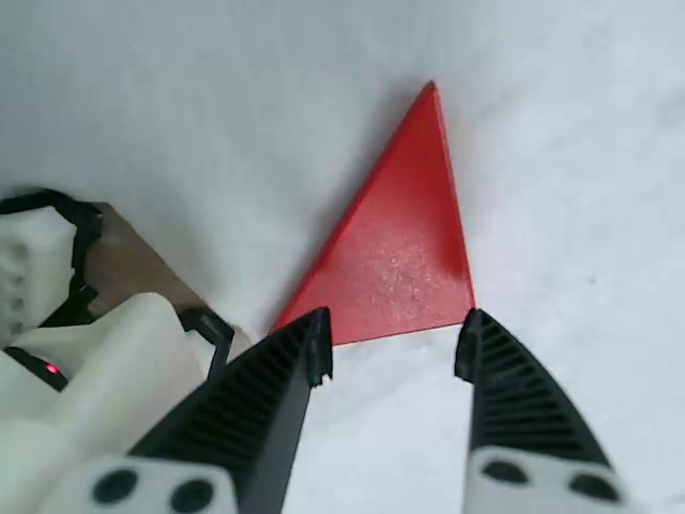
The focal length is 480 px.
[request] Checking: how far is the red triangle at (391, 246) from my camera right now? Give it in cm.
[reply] 13.7
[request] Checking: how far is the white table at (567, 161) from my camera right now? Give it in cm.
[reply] 13.1
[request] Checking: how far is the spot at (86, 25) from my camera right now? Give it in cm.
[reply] 12.0
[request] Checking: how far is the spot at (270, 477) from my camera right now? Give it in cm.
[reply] 8.9
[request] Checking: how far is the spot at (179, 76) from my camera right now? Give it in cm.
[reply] 12.5
